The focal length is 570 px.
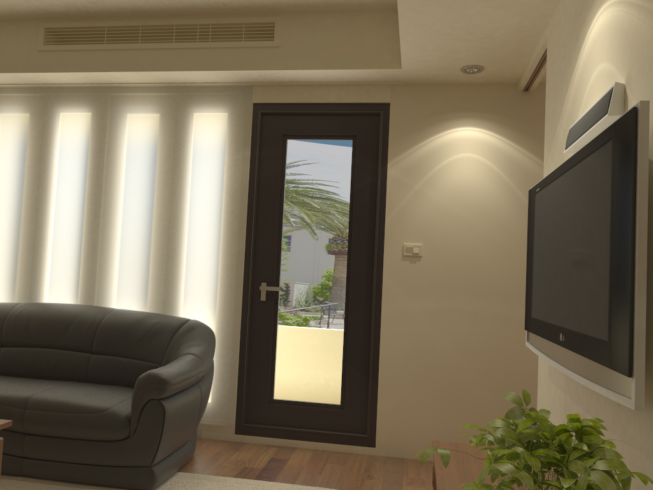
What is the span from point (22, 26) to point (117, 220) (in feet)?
5.19

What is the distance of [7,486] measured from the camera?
305 centimetres

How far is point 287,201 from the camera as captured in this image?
13.7 feet

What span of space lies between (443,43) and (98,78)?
2546mm

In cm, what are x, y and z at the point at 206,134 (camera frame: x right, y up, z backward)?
(-89, 82, -421)

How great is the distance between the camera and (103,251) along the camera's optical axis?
4284mm

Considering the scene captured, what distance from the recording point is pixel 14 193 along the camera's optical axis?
4435 millimetres

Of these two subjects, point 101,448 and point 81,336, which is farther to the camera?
point 81,336

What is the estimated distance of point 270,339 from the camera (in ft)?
13.4

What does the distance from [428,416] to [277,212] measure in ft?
5.84

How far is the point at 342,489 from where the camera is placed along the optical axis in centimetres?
324

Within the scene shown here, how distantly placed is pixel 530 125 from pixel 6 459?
385 cm

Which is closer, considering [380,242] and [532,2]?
[532,2]

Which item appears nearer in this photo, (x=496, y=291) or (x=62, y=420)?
(x=62, y=420)

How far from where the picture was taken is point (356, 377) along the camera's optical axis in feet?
13.0

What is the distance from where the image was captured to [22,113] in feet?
14.7

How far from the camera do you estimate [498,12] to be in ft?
9.48

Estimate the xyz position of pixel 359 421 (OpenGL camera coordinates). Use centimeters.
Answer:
(23, -123, -395)

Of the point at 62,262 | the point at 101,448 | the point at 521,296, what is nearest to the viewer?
the point at 101,448

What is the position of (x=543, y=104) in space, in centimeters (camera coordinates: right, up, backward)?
(148, 96, -386)

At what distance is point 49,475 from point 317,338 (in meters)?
1.84

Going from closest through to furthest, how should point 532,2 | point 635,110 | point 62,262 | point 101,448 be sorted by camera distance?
1. point 635,110
2. point 532,2
3. point 101,448
4. point 62,262

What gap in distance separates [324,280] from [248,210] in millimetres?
758
